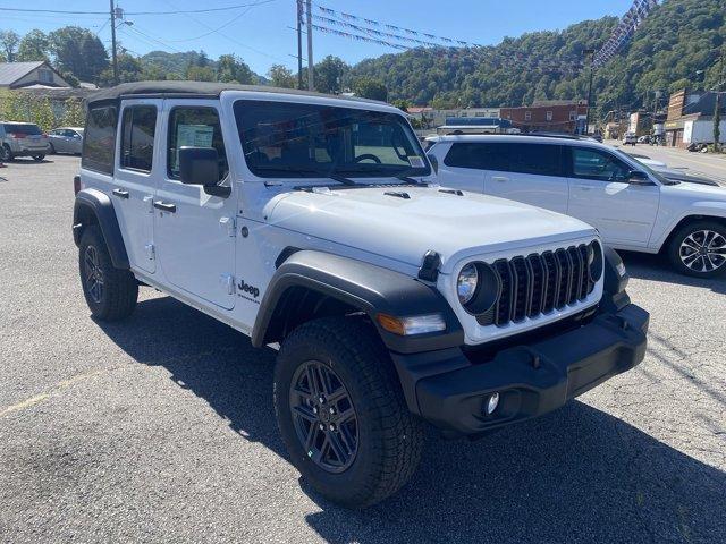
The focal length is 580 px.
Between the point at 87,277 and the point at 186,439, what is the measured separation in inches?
104

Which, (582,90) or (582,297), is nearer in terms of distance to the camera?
(582,297)

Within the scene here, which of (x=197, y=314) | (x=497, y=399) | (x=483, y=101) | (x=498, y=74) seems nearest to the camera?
(x=497, y=399)

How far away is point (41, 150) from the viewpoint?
2431 cm

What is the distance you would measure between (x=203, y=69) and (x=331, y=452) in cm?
7822

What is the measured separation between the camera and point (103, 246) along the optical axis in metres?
4.96

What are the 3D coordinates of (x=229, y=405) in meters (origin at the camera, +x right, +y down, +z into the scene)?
(-0.87, 0.87, 3.82)

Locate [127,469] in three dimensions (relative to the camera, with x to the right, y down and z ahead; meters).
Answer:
(-1.25, 1.05, 3.08)

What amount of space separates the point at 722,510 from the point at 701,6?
225 ft

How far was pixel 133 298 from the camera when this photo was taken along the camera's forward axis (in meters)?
5.14

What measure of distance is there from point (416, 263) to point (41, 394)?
287 cm

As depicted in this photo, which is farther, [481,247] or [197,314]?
[197,314]

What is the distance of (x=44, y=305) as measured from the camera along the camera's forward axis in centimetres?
581

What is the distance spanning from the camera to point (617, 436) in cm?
355

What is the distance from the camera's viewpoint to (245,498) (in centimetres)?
288

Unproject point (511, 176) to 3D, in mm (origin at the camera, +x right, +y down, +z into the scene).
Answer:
(2117, -1371, 8328)

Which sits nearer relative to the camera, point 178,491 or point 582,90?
point 178,491

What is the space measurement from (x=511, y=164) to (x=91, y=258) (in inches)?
226

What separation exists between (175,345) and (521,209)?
3.02 meters

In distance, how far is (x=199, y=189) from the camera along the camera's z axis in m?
3.73

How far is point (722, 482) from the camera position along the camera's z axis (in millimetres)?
3107

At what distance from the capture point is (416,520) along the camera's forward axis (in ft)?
9.02

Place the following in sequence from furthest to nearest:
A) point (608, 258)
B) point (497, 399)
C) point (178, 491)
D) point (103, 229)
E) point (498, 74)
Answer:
1. point (498, 74)
2. point (103, 229)
3. point (608, 258)
4. point (178, 491)
5. point (497, 399)
